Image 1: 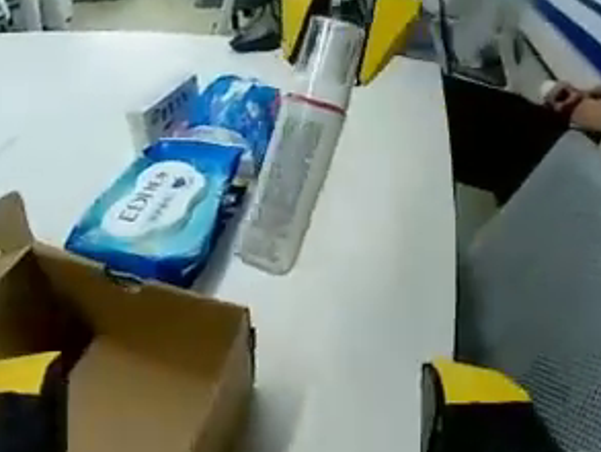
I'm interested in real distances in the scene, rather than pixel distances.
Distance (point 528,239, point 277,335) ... 21.1 centimetres
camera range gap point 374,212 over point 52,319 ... 16.1 centimetres
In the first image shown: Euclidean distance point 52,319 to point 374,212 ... 30.5 centimetres
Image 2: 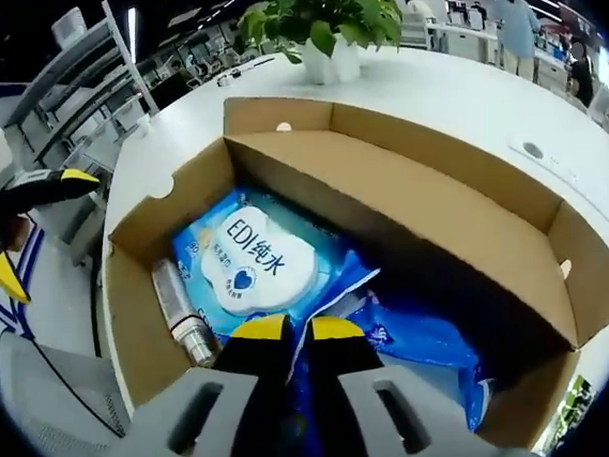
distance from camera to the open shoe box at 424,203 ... 11.2 centimetres
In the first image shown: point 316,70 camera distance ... 18.5 centimetres
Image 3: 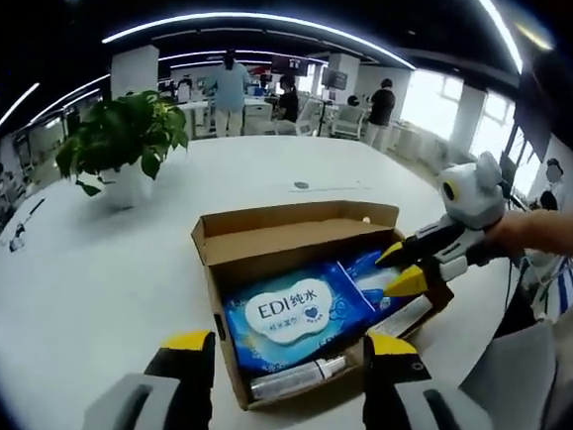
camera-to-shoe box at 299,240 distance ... 28.7 centimetres
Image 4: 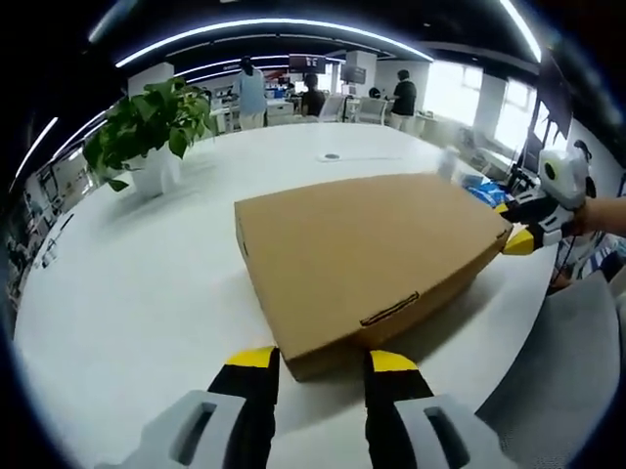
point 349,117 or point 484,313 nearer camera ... point 484,313
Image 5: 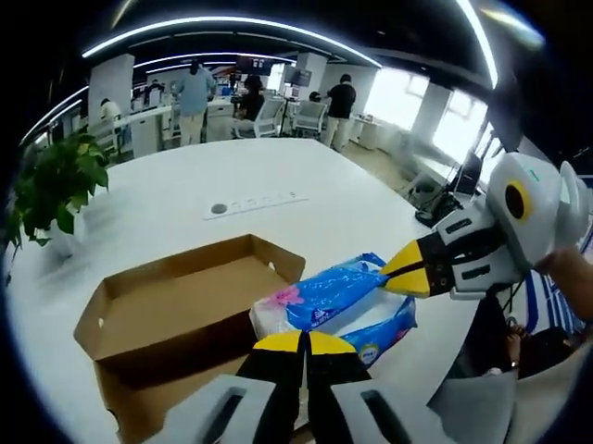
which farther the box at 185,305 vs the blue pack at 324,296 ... the box
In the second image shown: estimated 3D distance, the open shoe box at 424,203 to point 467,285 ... 5.3 centimetres
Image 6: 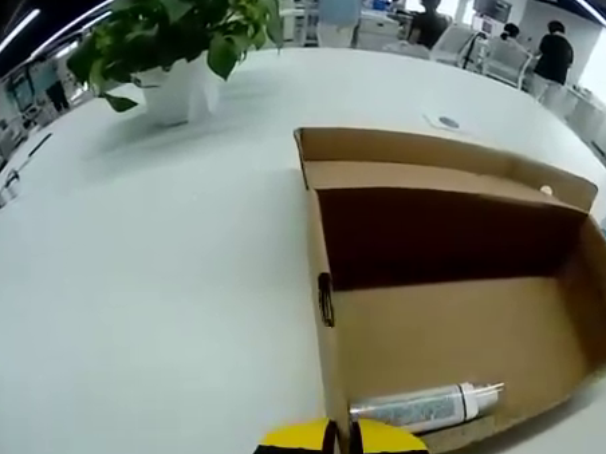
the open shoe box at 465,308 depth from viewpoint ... 21.0 centimetres
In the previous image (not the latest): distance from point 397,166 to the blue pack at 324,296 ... 435.9 centimetres
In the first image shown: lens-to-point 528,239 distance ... 31.7 centimetres
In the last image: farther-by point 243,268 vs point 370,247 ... 3.7 centimetres
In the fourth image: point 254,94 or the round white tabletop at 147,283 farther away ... point 254,94
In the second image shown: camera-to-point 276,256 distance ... 15.0 centimetres
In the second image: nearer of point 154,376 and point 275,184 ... point 154,376
